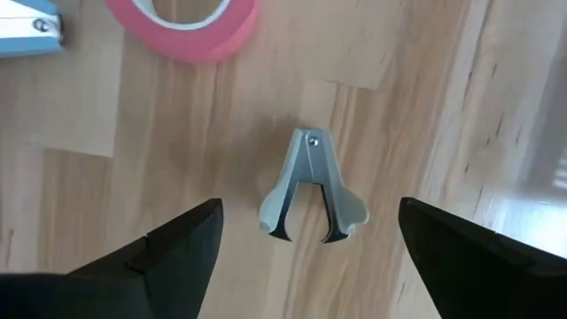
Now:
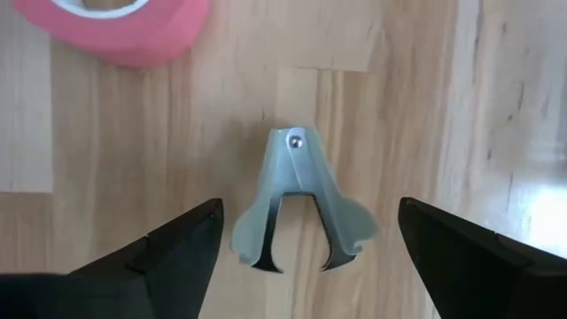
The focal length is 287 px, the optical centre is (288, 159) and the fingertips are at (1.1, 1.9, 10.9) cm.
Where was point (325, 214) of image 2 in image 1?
[329, 200]
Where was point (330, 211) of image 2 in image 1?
[333, 198]
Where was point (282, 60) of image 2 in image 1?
[308, 72]
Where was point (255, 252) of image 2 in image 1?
[273, 223]
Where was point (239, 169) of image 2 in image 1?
[264, 156]
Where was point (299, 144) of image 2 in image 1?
[316, 143]
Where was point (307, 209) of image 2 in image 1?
[313, 194]
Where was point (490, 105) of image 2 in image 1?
[472, 131]
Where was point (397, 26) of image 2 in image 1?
[406, 56]
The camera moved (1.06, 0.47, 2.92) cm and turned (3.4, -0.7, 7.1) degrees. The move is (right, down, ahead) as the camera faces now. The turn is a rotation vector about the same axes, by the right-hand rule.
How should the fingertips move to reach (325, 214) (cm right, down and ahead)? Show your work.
In image 1: (329, 200)
Lens distortion: small
With the camera's turn undone = (329, 200) rotated by (-3.4, 0.7, -7.1) degrees = (339, 212)
Disparity in x = 339 - 325 = 14 px
Pixels from centre = 339 - 288 = 51 px
Depth = (focal length * move right - pixels from centre * move ahead) / disparity = (287 * 1.06 - 51 * 2.92) / 14 = (304.22 - 148.92) / 14 = 155.3 / 14 = 11.1 cm
Right of the camera = (x - centre x) * depth / focal length = (325 - 288) * 11.1 / 287 = 1.4 cm
Down from the camera = (y - centre y) * depth / focal length = (214 - 159) * 11.1 / 287 = 2.1 cm
Offset = (right, down, depth) - fingertips = (1.4, 2.1, 11.1) - (1.1, 1.9, 10.9) = (0.3, 0.2, 0.2) cm
Between the fingers? yes
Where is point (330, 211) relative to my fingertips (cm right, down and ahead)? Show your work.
In image 1: (333, 198)
Lens distortion: small
With the camera's turn undone = (333, 198) rotated by (-3.4, 0.7, -7.1) degrees = (343, 209)
Disparity in x = 343 - 330 = 13 px
Pixels from centre = 343 - 288 = 55 px
Depth = (focal length * move right - pixels from centre * move ahead) / disparity = (287 * 1.06 - 55 * 2.92) / 13 = (304.22 - 160.6) / 13 = 143.62 / 13 = 11.0 cm
Right of the camera = (x - centre x) * depth / focal length = (330 - 288) * 11.0 / 287 = 1.6 cm
Down from the camera = (y - centre y) * depth / focal length = (211 - 159) * 11.0 / 287 = 2.0 cm
Offset = (right, down, depth) - fingertips = (1.6, 2.0, 11.0) - (1.1, 1.9, 10.9) = (0.5, 0.1, 0.1) cm
Between the fingers? yes
